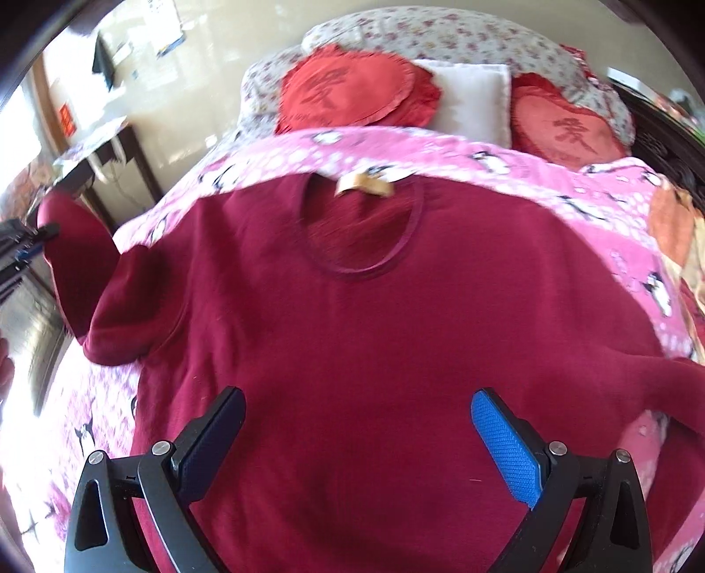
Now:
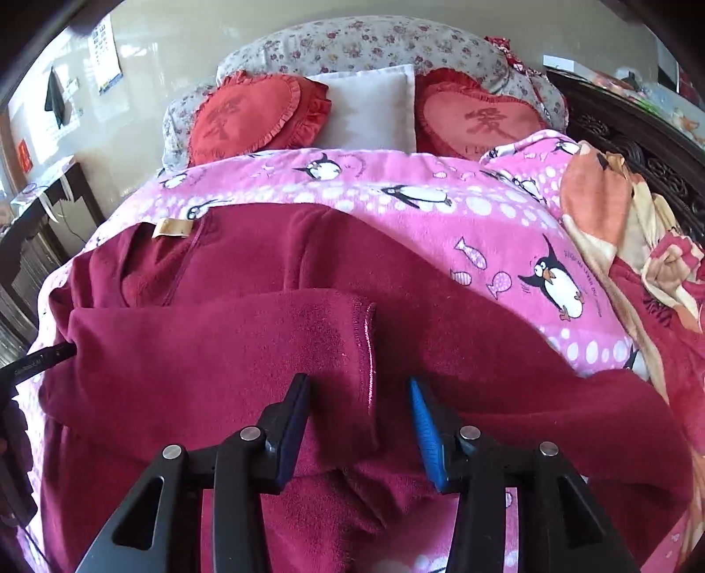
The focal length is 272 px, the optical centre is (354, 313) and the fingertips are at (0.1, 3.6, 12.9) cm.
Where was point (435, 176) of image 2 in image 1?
[577, 191]
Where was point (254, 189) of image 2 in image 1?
[437, 165]
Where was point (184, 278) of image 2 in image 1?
[422, 239]
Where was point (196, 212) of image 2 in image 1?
[377, 174]
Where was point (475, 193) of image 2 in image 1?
[612, 214]
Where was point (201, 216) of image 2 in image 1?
[397, 179]
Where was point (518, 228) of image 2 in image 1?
[642, 249]
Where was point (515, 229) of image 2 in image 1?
[640, 249]
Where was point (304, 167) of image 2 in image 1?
[472, 155]
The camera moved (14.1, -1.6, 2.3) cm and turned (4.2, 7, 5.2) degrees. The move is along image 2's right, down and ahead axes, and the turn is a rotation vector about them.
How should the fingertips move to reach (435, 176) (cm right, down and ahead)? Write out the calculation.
In image 1: (577, 191)
Lens distortion: too large to triangulate
Depth by eye ≈ 22.9 cm
Right of the camera ≈ 7.8 cm
Down from the camera ≈ -13.0 cm
Offset = (right, down, depth) - fingertips = (7.8, -13.0, 22.9) - (0.1, 3.6, 12.9) = (7.7, -16.6, 10.0) cm
If I closed now, would that point be between the fingertips? no
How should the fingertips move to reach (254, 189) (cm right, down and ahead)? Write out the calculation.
In image 1: (437, 165)
Lens distortion: too large to triangulate
Depth by eye ≈ 23.7 cm
Right of the camera ≈ -9.9 cm
Down from the camera ≈ -12.3 cm
Offset = (right, down, depth) - fingertips = (-9.9, -12.3, 23.7) - (0.1, 3.6, 12.9) = (-10.0, -15.9, 10.8) cm
If I closed now, would that point be between the fingertips? no
